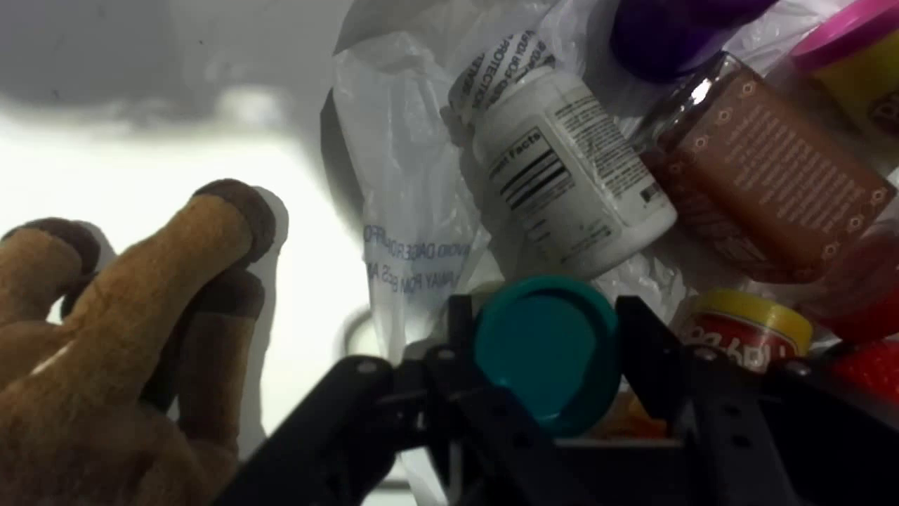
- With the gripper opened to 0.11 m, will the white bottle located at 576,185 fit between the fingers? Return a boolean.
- True
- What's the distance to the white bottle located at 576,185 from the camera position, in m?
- 0.164 m
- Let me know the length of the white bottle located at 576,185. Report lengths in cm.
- 8.3 cm
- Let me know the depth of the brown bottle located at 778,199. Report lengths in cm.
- 16.9 cm
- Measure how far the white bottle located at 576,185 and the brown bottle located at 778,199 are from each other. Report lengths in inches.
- 2.6 in
